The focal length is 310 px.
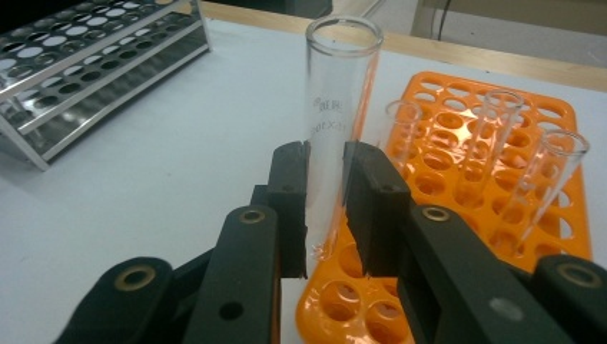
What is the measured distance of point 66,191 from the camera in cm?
25.9

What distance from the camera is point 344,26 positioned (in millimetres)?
70

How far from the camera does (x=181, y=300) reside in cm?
6.3

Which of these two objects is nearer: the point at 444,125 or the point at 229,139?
the point at 444,125

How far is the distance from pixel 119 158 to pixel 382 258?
28.0 cm

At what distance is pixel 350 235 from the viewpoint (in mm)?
168

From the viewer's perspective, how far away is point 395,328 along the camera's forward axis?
13.7 centimetres

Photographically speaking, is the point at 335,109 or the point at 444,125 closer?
the point at 335,109

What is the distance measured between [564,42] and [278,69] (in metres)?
2.093

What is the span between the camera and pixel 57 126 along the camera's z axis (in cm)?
27.9

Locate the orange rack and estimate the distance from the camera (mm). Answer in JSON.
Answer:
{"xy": [460, 121], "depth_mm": 231}

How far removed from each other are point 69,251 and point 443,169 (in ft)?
0.869

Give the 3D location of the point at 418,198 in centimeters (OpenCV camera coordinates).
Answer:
(6.8, 1.6, 18.3)

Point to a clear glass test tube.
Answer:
(337, 121)

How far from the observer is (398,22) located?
2034 millimetres

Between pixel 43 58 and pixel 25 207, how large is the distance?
0.126m

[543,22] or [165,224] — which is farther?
[543,22]

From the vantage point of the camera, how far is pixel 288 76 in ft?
1.204

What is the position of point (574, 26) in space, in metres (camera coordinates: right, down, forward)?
(0.988, -0.528, 1.127)
